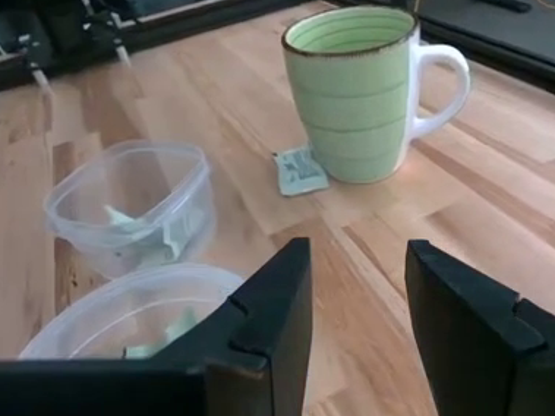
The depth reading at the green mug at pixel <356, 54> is 26.9cm.
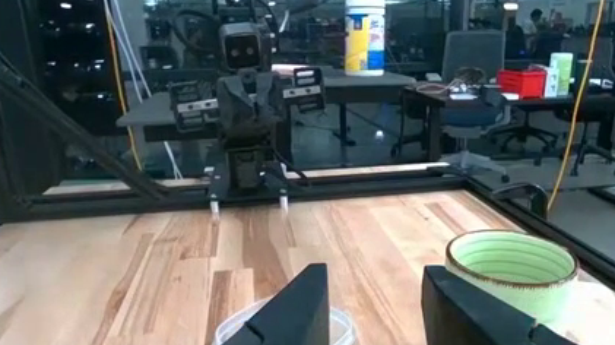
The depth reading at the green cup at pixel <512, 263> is 36.9cm.
